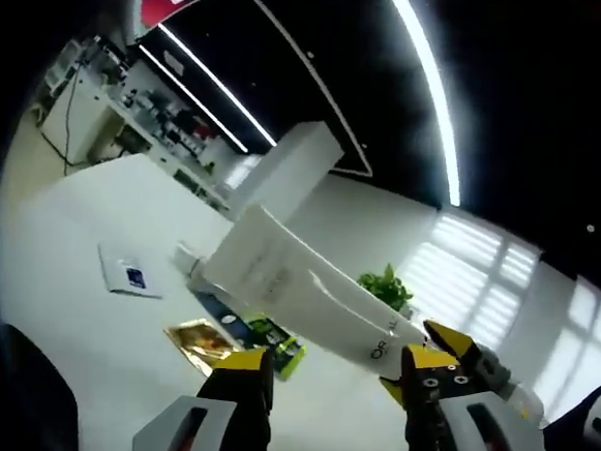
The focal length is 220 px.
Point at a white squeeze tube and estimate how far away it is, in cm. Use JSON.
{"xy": [260, 264], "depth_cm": 12.0}
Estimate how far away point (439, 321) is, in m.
2.275
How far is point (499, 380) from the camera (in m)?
0.142
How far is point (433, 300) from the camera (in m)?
2.415
